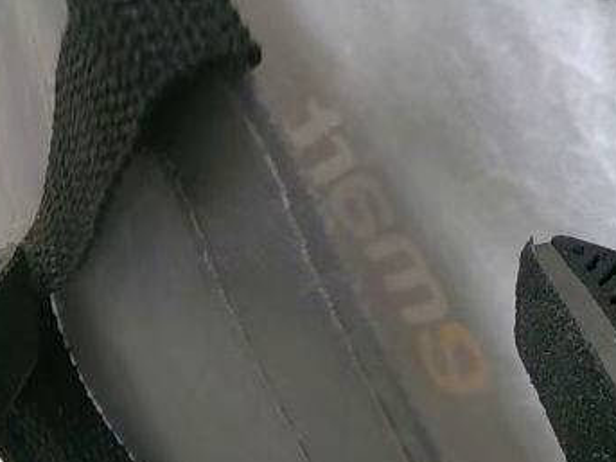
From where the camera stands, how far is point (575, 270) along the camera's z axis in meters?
0.10

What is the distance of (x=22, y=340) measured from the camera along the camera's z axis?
0.11m

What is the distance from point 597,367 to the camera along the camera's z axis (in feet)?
0.27

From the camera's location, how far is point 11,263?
0.355 ft

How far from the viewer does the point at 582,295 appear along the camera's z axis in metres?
0.09

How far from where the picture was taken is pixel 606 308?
91mm
